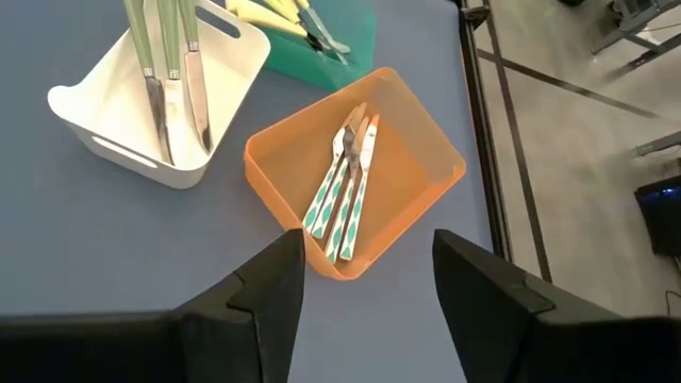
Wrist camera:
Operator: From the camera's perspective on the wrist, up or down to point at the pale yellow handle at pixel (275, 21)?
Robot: up
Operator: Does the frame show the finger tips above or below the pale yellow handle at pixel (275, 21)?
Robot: below
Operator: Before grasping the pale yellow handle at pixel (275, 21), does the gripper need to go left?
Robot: yes
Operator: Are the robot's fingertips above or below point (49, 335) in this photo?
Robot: above
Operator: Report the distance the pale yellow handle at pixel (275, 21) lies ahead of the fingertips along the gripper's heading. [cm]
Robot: approximately 36.9 centimetres
